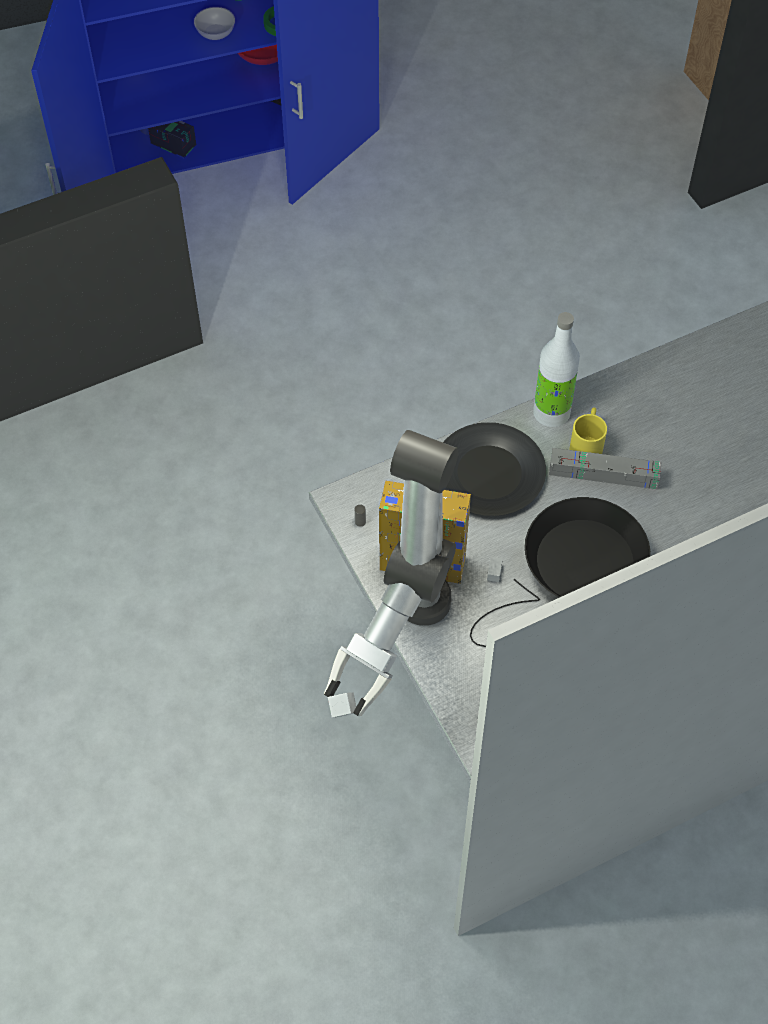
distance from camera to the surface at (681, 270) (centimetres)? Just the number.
449
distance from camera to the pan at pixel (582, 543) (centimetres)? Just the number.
306
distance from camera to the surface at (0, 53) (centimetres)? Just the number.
497
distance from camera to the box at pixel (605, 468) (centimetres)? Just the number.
311
